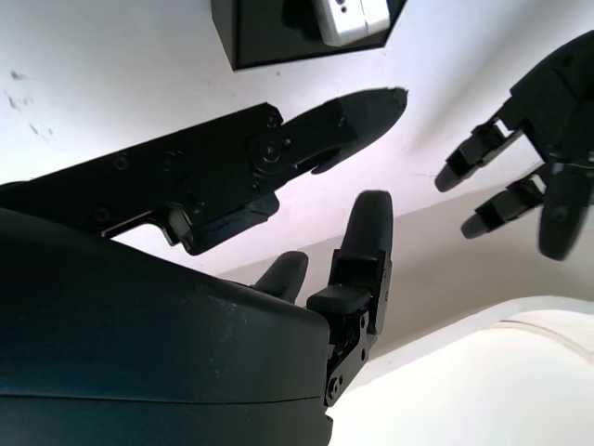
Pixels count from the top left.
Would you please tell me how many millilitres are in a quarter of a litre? 250 millilitres
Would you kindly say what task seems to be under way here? Robot hands reaching to handle an object
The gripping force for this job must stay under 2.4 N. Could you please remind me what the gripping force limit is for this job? 2.4 N
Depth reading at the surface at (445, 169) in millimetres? Roughly 331 millimetres.
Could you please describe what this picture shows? Black robotic fingers extend over a pale surface, with another dark robotic hand at the right and a black, boxy object holding a whitish piece at the top.
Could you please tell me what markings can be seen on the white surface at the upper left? Small dark smudges
